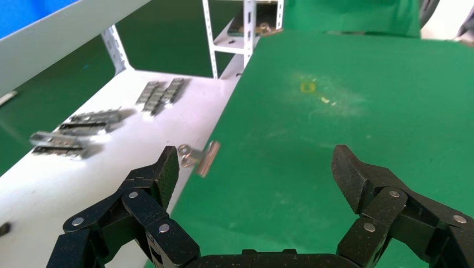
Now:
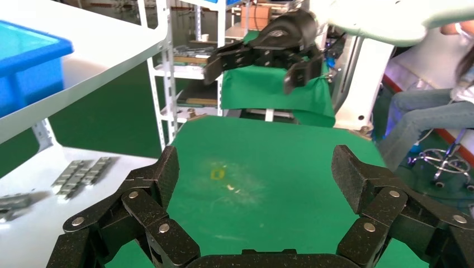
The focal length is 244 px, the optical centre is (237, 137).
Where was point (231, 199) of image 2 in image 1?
[328, 110]
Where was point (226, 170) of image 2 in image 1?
[316, 83]
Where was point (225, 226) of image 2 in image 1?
[328, 136]
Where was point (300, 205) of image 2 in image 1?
[410, 118]
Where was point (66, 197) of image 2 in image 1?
[151, 114]
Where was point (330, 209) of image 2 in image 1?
[449, 123]
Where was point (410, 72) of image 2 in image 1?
out of view
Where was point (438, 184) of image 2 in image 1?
out of view
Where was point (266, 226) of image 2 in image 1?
[374, 137]
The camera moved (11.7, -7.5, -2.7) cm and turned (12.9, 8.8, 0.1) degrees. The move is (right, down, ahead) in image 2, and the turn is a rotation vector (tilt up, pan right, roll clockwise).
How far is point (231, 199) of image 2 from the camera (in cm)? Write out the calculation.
Match in image 1: (328, 110)
Lens distortion: small
With the camera's turn undone = (328, 110) rotated by (-12.9, -8.8, -0.1) degrees = (287, 165)
Parallax in x = 287 - 231 = 56 px
Pixels from centre = 287 - 237 = 50 px
Depth = (focal length · move right - pixels from centre · move ahead) / parallax = (244 · 11.7 - 50 · (-2.7)) / 56 = (2854.8 - (-135)) / 56 = 2989.8 / 56 = 53.4 cm
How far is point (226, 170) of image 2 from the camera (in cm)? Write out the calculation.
Match in image 1: (316, 83)
Lens distortion: small
With the camera's turn undone = (316, 83) rotated by (-12.9, -8.8, -0.1) degrees = (275, 140)
Parallax in x = 275 - 226 = 49 px
Pixels from centre = 275 - 237 = 38 px
Depth = (focal length · move right - pixels from centre · move ahead) / parallax = (244 · 11.7 - 38 · (-2.7)) / 49 = (2854.8 - (-102.6)) / 49 = 2957.4 / 49 = 60.4 cm
